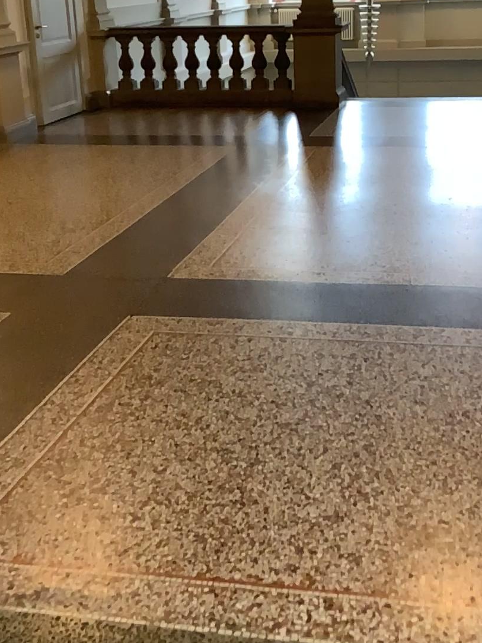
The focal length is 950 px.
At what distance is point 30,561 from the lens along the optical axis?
2.59 metres

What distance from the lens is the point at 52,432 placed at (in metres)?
3.28

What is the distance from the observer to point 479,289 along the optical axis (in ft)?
14.5

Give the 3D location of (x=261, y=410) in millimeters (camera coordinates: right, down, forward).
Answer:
(73, 310, 3360)

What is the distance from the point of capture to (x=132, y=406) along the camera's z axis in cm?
344

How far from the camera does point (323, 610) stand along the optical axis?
7.65 ft

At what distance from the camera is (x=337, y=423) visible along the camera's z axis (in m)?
3.24

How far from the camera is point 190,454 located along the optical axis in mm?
3083

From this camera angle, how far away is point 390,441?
3.11 meters

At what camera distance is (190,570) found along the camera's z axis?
2.51 m
